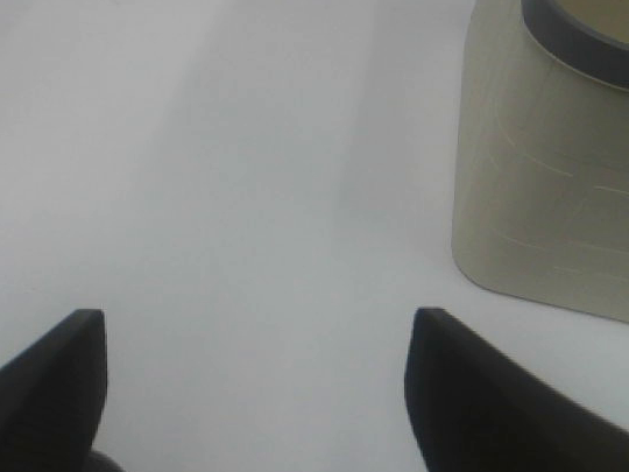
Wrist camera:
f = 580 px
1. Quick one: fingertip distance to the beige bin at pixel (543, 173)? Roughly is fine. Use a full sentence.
The straight-line distance between the gripper tips and the beige bin at pixel (543, 173) is 0.25 m.
